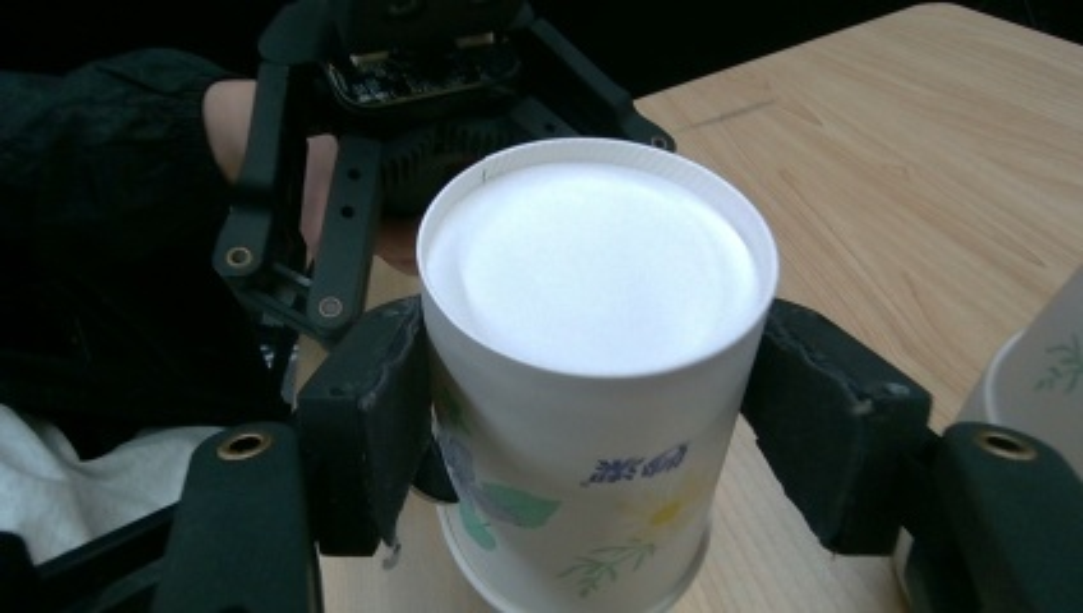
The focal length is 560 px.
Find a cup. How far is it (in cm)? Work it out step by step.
Location: (598, 256)
Endpoints: (435, 375), (747, 375)
Apparent span = 747 - 435 = 312 px
Actual span: about 4.5 cm
Distance = focal length * actual span / apparent span = 560 * 4.5 / 312 = 8.1 cm
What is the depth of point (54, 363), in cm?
26.2
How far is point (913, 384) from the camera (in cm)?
6.8
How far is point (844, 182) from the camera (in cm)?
35.8
